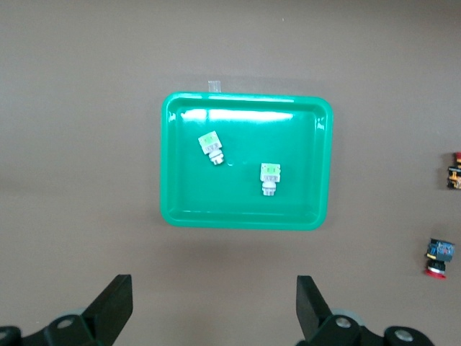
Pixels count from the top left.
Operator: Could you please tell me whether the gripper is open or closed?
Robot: Open
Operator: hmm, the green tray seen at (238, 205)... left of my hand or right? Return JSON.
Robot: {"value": "right"}
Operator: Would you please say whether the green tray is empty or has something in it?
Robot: It has items in it
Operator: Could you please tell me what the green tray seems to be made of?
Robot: Shiny plastic
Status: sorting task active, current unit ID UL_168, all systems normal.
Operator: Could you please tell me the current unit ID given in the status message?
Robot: UL_168
